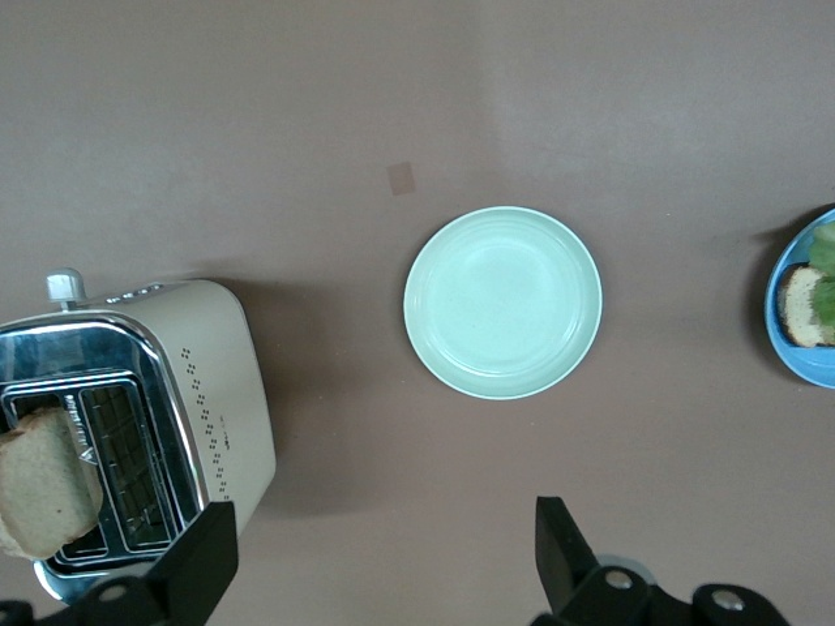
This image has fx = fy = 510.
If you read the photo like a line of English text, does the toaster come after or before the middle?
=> before
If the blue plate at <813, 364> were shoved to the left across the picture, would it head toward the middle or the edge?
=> the middle
